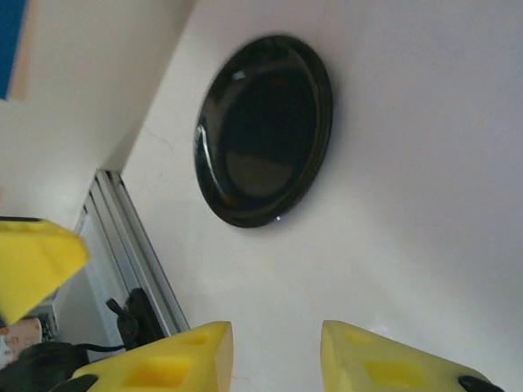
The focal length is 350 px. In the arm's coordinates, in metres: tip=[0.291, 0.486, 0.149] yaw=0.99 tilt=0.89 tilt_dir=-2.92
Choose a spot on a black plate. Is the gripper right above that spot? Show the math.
Black plate: pixel (263, 129)
Where the gripper would land: (435, 294)
Error right in the image ≈ -0.120 m
Error up in the image ≈ 0.117 m
Image right, in the arm's axes = (cos(yaw), sin(yaw)) = (cos(0.99), sin(0.99)) = (0.549, 0.836)
Image up, in the arm's axes = (-sin(yaw), cos(yaw)) = (-0.836, 0.549)
Move = error right · image right + error up · image up = -0.120 · (0.549, 0.836) + 0.117 · (-0.836, 0.549) = (-0.164, -0.036) m
Goal = tip + move = (0.291, 0.486) + (-0.164, -0.036) = (0.127, 0.450) m
Distance to move = √((-0.164)² + (-0.036)²) = 0.168 m
Lined up (within 0.02 m)? 0.168 ≥ 0.02, so no
